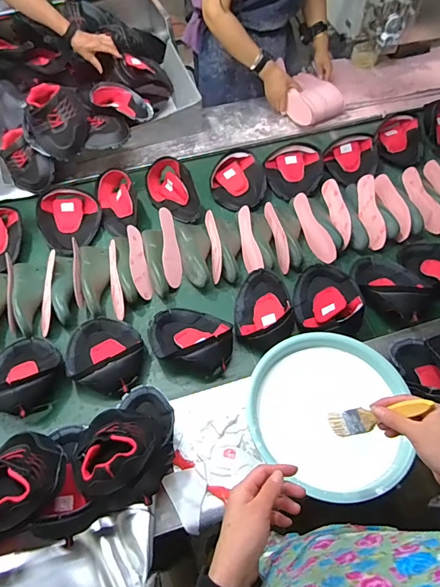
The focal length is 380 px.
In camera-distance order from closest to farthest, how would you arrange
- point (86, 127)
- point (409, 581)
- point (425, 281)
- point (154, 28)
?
point (409, 581) → point (425, 281) → point (86, 127) → point (154, 28)

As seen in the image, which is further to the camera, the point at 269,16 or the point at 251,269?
the point at 269,16

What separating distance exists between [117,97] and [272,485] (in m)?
1.217

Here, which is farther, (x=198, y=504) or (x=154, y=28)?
(x=154, y=28)

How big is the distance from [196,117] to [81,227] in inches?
20.96

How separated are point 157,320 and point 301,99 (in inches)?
35.56

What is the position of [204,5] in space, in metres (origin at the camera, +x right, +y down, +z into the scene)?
(-0.045, -0.861, 1.141)

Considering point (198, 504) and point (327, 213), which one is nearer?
point (198, 504)

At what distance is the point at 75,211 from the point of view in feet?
3.668

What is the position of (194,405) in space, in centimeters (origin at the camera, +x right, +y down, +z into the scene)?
(-5.7, 24.4, 83.3)

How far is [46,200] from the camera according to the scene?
1.109m

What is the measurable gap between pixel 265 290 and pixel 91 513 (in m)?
0.602

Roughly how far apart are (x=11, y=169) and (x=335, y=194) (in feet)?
3.194

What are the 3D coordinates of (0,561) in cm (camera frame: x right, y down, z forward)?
(-38.7, 47.2, 67.4)

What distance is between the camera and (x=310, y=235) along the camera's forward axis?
1078 mm

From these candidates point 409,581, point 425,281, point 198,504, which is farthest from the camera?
point 425,281

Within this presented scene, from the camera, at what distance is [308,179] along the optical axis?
3.866ft

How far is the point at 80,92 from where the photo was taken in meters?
1.374

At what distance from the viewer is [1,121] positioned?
130.5 cm

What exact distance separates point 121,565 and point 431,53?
1.912m

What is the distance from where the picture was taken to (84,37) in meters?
1.223

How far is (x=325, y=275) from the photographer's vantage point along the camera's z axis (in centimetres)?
98.3

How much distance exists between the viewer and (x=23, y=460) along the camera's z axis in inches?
25.58
